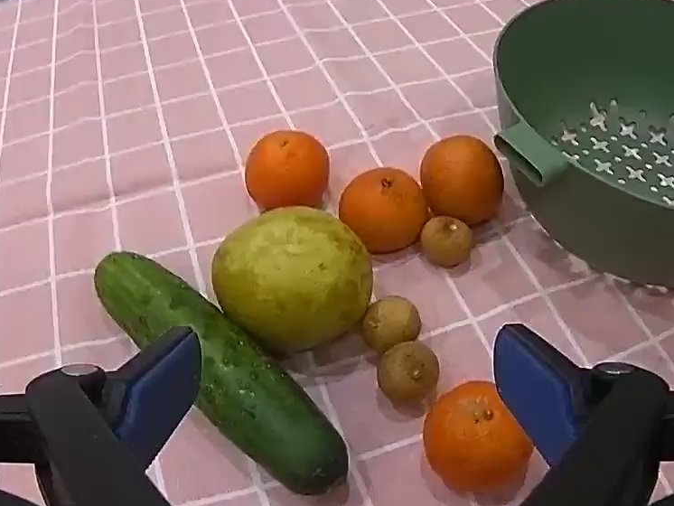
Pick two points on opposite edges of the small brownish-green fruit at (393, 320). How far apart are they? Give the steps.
Real size ≈ 2.6 cm
Edge pixels: (362, 334), (417, 310)
Apparent size = √((417 - 362)² + (334 - 310)²) = 60 px
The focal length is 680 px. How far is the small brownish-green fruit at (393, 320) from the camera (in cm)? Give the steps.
Depth = focal length × real size / apparent size = 680 × 2.6 / 60 = 29.5 cm
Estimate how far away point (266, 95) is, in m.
0.454
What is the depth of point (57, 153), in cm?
41.6
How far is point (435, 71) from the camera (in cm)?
47.0
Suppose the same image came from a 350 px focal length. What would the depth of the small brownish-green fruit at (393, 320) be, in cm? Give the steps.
Depth = focal length × real size / apparent size = 350 × 2.6 / 60 = 15.2 cm
